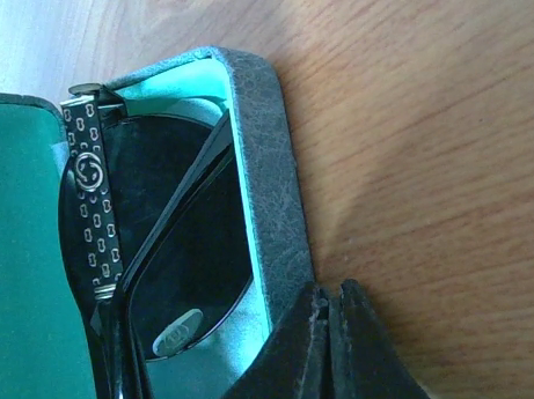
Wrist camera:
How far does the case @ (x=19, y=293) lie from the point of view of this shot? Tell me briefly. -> About 11.0 centimetres.
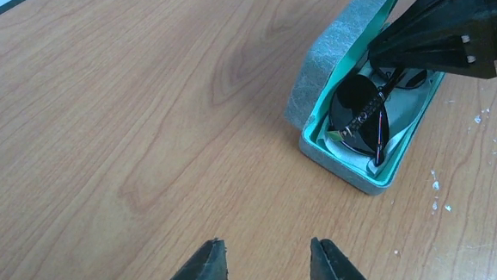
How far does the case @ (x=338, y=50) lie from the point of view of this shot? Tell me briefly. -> About 17.2 centimetres.
